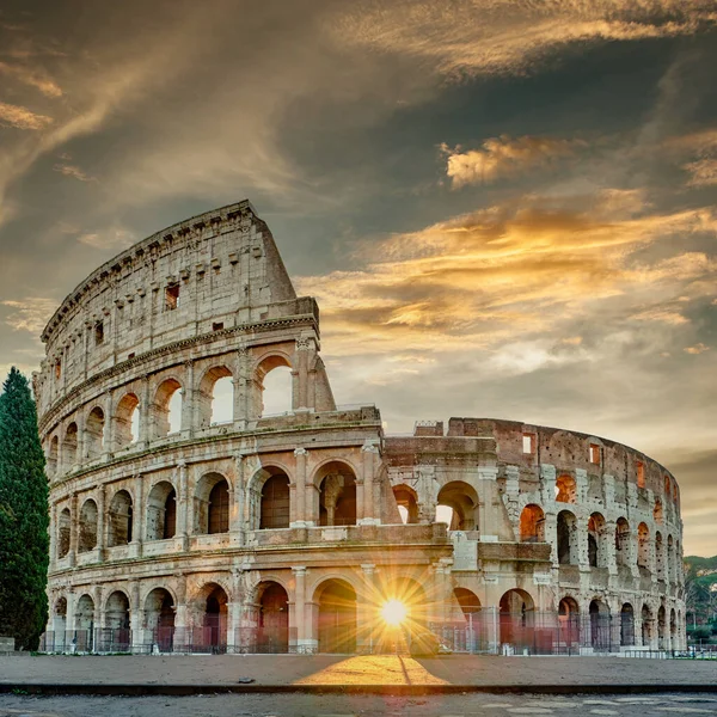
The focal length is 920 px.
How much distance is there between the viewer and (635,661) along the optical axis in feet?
79.6

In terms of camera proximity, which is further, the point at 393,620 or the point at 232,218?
the point at 232,218

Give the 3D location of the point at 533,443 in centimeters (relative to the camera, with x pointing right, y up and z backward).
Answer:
(797, -389, -4206)

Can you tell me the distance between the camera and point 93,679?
14.3 m

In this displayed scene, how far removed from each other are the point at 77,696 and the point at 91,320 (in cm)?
3021

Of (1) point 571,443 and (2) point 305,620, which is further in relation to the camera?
(1) point 571,443

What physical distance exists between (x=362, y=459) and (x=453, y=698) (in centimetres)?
1931

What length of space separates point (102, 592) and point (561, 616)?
63.4ft

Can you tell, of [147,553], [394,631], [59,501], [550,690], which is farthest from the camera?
[59,501]

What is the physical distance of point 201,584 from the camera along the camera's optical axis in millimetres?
32312

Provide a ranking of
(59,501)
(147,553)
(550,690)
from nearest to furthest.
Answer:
(550,690)
(147,553)
(59,501)

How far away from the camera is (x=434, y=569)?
29562 mm

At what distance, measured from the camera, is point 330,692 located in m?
12.5

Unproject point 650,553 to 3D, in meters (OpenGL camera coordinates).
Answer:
(15.06, -10.07, -47.62)

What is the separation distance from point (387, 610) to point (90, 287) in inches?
826

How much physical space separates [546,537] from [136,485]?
18249 mm

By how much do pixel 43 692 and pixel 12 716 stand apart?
10.2ft

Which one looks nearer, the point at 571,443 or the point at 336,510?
the point at 336,510

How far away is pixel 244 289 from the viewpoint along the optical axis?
3456 centimetres

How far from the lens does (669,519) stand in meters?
51.6

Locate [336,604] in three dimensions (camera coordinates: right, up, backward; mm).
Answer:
(-762, -8464, -31844)

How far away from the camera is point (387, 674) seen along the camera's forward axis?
15.5 metres

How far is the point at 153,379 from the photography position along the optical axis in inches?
1433
